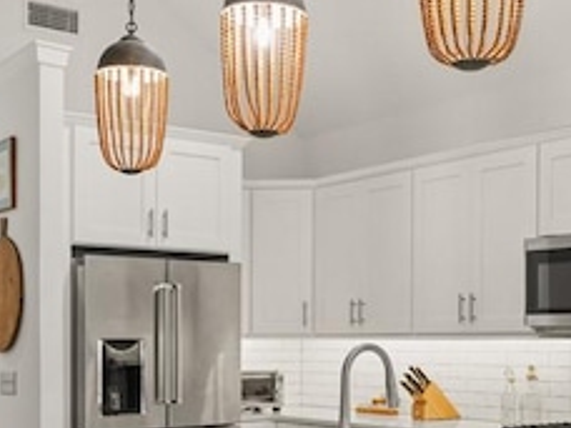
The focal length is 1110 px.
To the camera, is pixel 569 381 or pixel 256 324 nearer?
pixel 569 381

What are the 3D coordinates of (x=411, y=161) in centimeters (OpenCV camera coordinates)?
(68, -28, 595)

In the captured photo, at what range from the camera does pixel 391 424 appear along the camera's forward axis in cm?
552

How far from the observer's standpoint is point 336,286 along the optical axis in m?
6.43

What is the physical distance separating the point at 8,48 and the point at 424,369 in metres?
2.94

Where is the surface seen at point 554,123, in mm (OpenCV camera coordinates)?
(1378, -464, 5579)

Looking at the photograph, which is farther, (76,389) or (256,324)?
(256,324)

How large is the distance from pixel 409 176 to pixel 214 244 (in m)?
1.14

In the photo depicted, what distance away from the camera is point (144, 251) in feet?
19.7

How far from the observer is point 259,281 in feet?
21.9

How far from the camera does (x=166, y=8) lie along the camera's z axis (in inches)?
276

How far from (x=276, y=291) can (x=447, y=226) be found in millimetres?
1375

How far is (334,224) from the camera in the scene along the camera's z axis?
6.51 m

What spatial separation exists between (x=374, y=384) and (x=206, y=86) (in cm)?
215

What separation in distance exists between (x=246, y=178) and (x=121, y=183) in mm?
1462

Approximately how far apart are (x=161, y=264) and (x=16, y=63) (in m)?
1.23

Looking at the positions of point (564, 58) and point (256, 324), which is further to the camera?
point (256, 324)

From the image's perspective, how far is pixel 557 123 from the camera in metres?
5.56

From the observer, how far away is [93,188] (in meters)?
5.74

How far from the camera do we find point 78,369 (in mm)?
5516

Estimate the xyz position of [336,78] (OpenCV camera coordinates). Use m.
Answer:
(0.32, -0.81, 6.73)
